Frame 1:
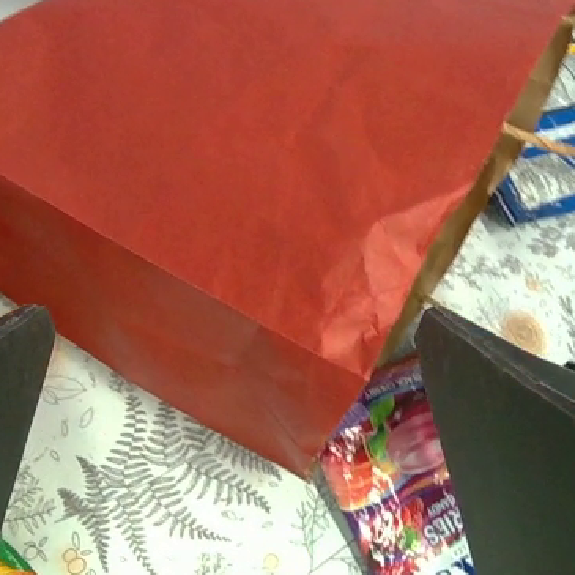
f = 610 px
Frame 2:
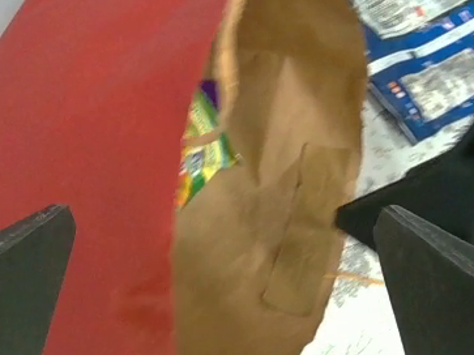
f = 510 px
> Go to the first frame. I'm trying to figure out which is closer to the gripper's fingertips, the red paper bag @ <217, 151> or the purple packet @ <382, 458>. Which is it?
the red paper bag
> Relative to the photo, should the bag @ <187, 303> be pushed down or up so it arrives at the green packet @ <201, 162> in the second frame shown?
up
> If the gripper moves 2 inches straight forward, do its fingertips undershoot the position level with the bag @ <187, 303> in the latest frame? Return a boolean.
true
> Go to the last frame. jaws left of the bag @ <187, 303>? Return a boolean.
false
